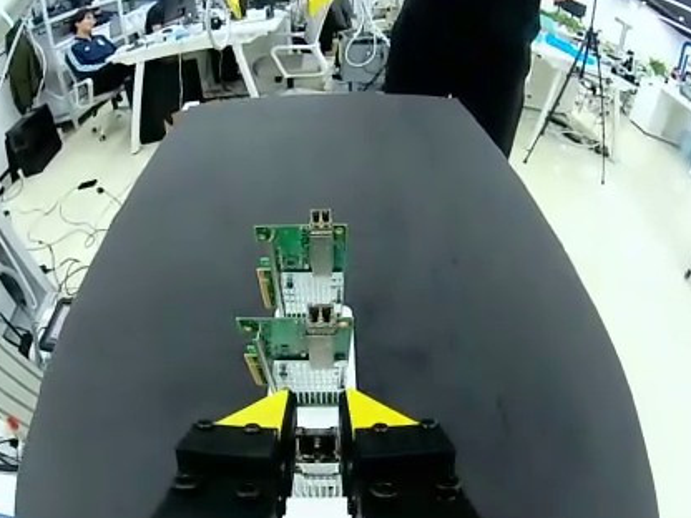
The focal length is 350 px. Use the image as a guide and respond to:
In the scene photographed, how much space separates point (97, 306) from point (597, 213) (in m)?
2.402

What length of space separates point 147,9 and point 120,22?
41.5cm

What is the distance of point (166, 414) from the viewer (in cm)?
28.0

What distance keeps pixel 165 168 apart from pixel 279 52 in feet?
6.692

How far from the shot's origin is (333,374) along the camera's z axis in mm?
237

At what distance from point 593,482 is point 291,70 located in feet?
8.671

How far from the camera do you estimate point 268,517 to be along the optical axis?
62 mm

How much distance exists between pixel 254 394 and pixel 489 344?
0.777 ft

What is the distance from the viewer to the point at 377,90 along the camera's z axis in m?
2.466

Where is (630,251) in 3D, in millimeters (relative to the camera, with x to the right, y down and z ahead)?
(1686, -56, 1570)

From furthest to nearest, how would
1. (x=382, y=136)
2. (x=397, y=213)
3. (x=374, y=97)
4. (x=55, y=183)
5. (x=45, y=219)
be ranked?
1. (x=55, y=183)
2. (x=45, y=219)
3. (x=374, y=97)
4. (x=382, y=136)
5. (x=397, y=213)

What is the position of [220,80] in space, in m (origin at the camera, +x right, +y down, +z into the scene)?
(-1.103, -1.612, 2.717)

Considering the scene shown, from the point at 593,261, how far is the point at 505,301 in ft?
5.247

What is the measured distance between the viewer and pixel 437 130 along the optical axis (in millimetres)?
647

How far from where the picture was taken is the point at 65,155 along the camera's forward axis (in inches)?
87.79

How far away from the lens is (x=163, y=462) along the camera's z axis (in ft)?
0.812

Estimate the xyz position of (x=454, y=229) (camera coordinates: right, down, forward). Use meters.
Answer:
(0.144, -0.039, 0.451)

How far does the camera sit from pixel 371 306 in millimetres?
369

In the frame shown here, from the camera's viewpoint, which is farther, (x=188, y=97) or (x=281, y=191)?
(x=188, y=97)

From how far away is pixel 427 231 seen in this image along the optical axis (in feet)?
1.468

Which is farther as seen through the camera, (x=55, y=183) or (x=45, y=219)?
(x=55, y=183)

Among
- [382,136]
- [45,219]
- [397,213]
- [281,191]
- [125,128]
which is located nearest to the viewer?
[397,213]

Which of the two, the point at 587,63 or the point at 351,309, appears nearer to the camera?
the point at 351,309
